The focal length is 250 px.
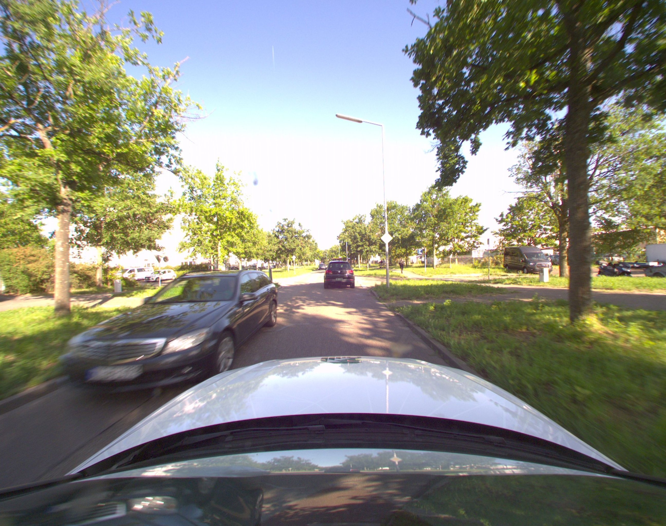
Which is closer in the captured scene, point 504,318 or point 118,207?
point 504,318

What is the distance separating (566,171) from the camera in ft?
14.2

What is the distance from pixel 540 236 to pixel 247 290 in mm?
36795

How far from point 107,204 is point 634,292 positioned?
1734 centimetres

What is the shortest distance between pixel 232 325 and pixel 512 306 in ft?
20.6

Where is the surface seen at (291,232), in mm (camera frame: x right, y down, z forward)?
(-7516, -4717, 40632)

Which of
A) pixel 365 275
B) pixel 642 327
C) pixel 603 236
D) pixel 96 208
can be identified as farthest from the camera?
pixel 603 236

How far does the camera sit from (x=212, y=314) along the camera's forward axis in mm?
3674

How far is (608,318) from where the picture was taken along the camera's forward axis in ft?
15.5

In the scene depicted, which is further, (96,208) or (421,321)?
(96,208)

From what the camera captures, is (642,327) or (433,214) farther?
(433,214)

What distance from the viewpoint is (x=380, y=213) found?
51769mm

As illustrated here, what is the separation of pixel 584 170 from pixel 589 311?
2.85 metres

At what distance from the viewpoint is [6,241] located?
57.6 ft

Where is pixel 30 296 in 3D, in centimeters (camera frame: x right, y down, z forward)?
(-1782, 197, 1444)

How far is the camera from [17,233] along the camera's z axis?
1932 centimetres

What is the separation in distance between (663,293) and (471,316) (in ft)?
25.6

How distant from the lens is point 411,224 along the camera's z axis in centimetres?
3135

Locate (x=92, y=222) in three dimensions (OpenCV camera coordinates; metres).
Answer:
(-18.89, -2.95, 19.19)

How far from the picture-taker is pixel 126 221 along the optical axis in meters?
17.2

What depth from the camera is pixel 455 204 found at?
28.0 meters

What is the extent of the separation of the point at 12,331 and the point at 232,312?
5.48 meters

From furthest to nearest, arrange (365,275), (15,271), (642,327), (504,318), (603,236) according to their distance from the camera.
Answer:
(603,236) > (365,275) > (15,271) > (504,318) > (642,327)
